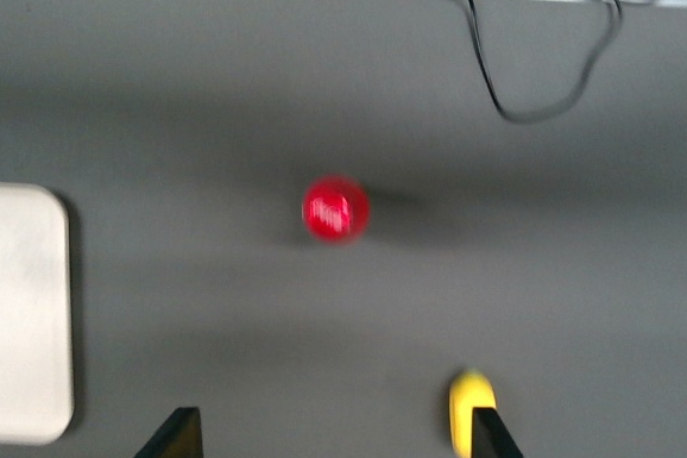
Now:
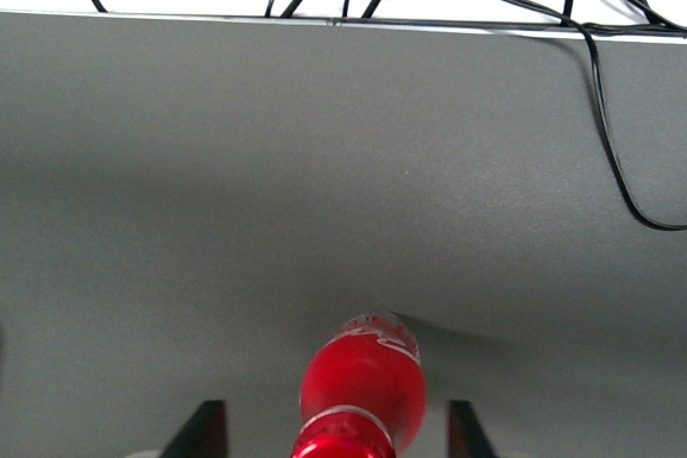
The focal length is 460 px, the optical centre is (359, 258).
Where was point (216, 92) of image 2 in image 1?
[219, 34]
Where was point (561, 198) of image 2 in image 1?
[454, 102]
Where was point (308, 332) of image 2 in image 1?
[294, 197]
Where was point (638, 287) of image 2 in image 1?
[502, 158]
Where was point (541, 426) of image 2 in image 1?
[444, 248]
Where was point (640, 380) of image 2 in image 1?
[503, 216]
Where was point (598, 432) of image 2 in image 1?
[478, 250]
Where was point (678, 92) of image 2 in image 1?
[526, 29]
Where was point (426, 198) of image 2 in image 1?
[367, 105]
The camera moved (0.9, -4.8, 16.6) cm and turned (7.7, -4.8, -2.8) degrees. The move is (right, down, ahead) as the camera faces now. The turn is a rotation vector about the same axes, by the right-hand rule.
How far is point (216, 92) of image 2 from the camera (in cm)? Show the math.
Same point in image 1: (219, 34)
Lens distortion: small
Corrected for the turn = (219, 34) rotated by (-7.7, 4.8, 2.8) degrees = (275, 105)
Disparity in x = 275 - 216 = 59 px
Pixels from centre = 275 - 359 = -84 px
Depth = (focal length * move right - pixels from centre * move ahead) / disparity = (460 * 0.9 - (-84) * 16.6) / 59 = (414 - (-1394.4)) / 59 = 1808.4 / 59 = 30.7 cm
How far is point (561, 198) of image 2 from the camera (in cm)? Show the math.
Same point in image 1: (454, 102)
Lens distortion: small
Corrected for the turn = (454, 102) rotated by (-7.7, 4.8, 2.8) degrees = (497, 171)
Disparity in x = 497 - 561 = -64 px
Pixels from centre = 497 - 359 = 138 px
Depth = (focal length * move right - pixels from centre * move ahead) / disparity = (460 * 0.9 - 138 * 16.6) / (-64) = (414 - 2290.8) / (-64) = -1876.8 / (-64) = 29.3 cm
